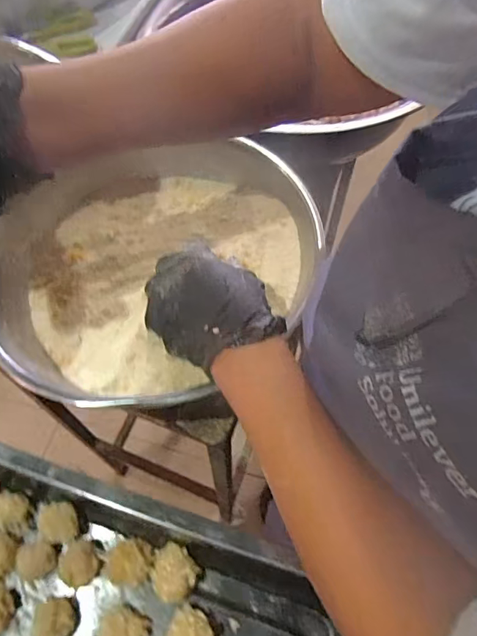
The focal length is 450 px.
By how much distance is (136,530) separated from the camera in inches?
15.94

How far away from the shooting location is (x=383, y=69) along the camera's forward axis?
0.252m

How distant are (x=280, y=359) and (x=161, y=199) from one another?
28.2 cm

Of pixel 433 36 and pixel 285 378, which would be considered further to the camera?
pixel 285 378

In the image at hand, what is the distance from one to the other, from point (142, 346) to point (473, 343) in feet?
0.912

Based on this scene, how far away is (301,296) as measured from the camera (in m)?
0.418

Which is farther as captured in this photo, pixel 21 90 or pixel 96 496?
pixel 96 496

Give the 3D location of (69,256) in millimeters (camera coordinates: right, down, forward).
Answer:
(-181, -67, 458)

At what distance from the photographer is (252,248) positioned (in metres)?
0.448

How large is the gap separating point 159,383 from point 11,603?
0.665 ft

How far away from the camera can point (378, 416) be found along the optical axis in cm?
21.6

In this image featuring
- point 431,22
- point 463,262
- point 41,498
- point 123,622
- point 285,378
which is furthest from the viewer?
point 41,498

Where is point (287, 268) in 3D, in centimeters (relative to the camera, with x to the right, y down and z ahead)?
(4.5, -5.0, 43.4)

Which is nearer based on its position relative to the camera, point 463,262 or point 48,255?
point 463,262

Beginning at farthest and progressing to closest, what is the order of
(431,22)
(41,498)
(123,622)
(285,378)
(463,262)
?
1. (41,498)
2. (123,622)
3. (285,378)
4. (431,22)
5. (463,262)

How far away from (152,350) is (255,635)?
22.8 cm

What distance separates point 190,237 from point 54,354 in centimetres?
18.0

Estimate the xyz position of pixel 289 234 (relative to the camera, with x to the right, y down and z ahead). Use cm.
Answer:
(4.9, -8.5, 44.1)

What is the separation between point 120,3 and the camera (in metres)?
0.566

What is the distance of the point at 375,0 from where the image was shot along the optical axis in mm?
220

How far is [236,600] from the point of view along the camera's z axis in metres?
0.383

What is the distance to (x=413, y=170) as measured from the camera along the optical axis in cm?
19.1

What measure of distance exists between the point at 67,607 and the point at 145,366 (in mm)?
191
